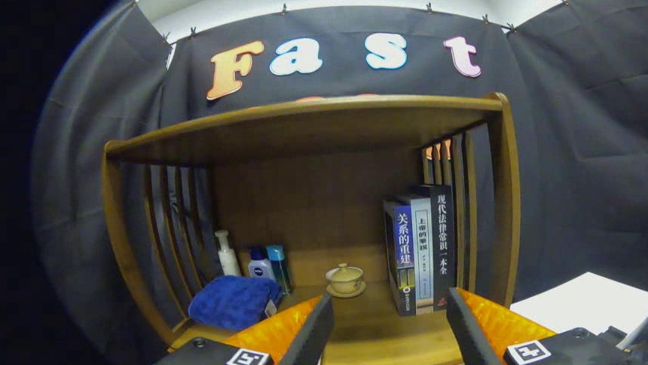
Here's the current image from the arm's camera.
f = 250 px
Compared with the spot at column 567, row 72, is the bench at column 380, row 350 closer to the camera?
Yes

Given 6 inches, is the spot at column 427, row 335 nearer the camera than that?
No

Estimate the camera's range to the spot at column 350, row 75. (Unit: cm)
About 90 centimetres.

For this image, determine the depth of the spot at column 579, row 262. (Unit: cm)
Maybe 58 centimetres.

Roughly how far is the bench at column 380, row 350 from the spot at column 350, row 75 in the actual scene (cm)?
About 99 centimetres, straight-line.

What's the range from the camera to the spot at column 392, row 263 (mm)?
It's 446 millimetres away.

